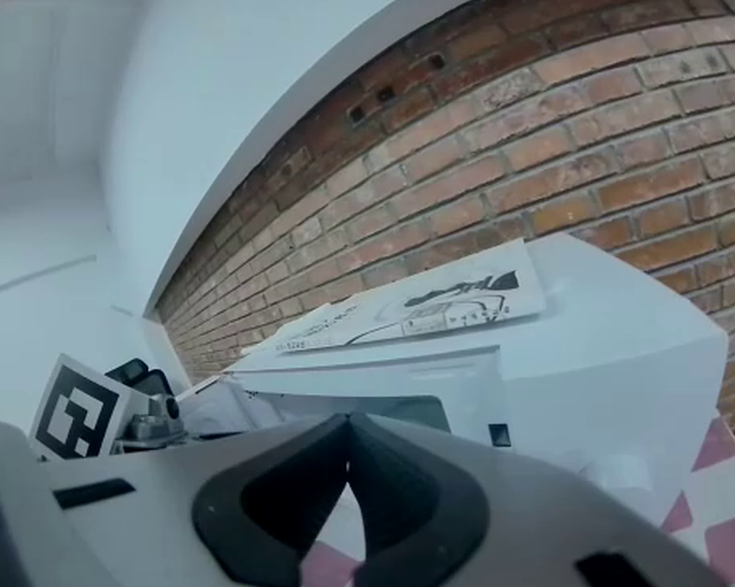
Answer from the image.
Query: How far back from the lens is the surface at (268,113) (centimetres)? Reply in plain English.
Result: Somewhere near 40.5 cm.
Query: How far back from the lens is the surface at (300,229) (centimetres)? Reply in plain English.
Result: Somewhere near 63.1 cm.
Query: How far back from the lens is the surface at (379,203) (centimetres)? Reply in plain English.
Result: Somewhere near 50.2 cm.
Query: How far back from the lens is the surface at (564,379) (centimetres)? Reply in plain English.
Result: Somewhere near 7.5 cm.
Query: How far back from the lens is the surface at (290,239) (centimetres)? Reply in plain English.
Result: Somewhere near 65.8 cm.
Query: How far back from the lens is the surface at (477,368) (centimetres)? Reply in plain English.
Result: Somewhere near 12.2 cm.
